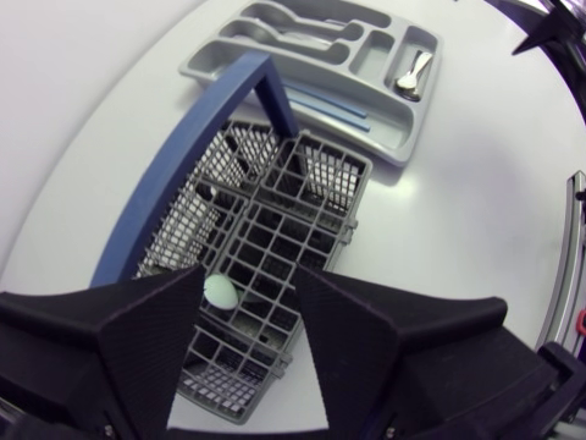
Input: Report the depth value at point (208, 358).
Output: 0.172 meters
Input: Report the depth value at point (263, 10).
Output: 0.399 meters
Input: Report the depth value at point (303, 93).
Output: 0.377 meters
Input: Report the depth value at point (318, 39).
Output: 0.408 meters
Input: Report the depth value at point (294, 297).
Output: 0.183 meters
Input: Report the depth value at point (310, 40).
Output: 0.406 meters
